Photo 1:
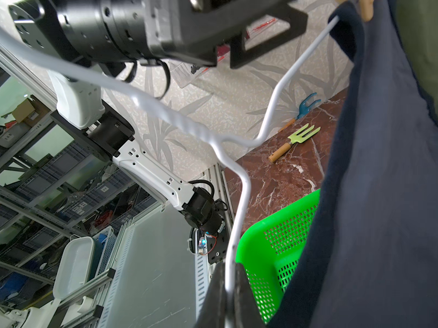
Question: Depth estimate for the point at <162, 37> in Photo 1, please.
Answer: The depth is 0.104 m.

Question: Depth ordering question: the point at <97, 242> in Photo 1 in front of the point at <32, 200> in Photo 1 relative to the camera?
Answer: yep

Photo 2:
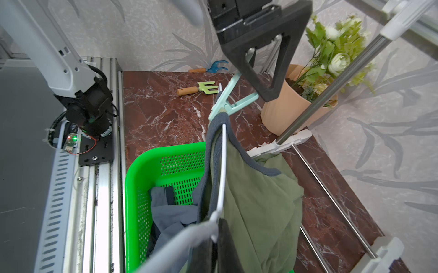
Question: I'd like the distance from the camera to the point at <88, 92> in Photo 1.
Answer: About 0.296 m.

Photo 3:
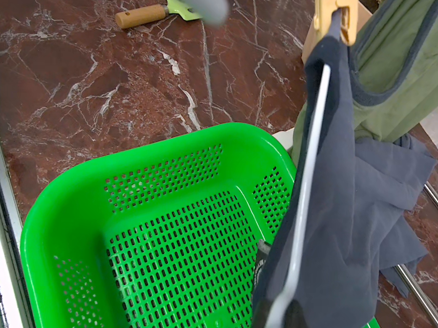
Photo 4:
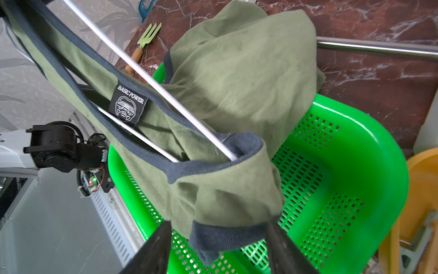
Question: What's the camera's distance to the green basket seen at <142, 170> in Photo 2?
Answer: Its depth is about 0.319 m.

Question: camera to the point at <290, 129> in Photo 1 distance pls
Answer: 0.680 m or so.

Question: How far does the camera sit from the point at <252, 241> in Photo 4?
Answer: Approximately 0.099 m.

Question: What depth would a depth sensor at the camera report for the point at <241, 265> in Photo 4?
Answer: About 0.239 m.

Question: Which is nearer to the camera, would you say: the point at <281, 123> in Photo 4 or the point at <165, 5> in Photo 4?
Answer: That's the point at <281, 123> in Photo 4.

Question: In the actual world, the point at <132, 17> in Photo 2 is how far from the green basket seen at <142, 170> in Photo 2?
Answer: Close to 0.499 m.

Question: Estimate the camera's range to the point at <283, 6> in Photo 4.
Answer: 0.355 m, roughly.

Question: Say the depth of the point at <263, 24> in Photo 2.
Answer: Close to 0.111 m.

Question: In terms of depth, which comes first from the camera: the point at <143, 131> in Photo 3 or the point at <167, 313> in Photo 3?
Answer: The point at <167, 313> in Photo 3 is closer.

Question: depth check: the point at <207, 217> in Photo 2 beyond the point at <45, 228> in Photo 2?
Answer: nope

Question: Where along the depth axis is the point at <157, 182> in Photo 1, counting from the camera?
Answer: About 0.440 m from the camera.

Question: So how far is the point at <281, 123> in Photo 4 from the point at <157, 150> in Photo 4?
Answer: I get 0.131 m.

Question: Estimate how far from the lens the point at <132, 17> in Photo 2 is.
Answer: 0.515 m from the camera.

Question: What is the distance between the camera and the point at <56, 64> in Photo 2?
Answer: 0.254 m from the camera.

